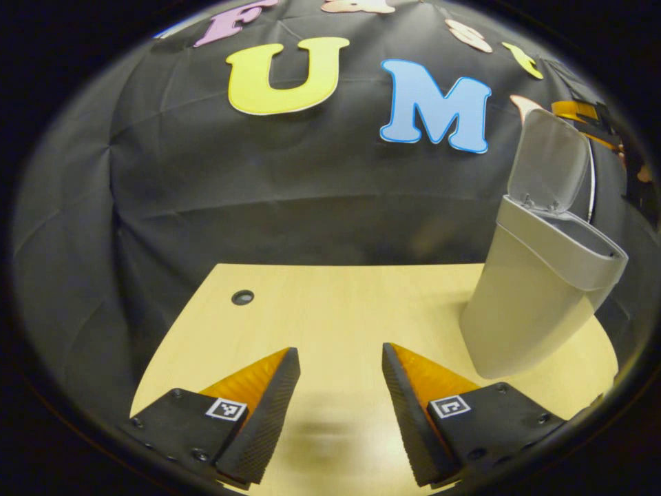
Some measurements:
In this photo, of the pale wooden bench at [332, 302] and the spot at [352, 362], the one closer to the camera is the spot at [352, 362].
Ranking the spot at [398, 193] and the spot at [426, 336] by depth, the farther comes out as the spot at [398, 193].
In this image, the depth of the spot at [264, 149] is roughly 0.489 m.
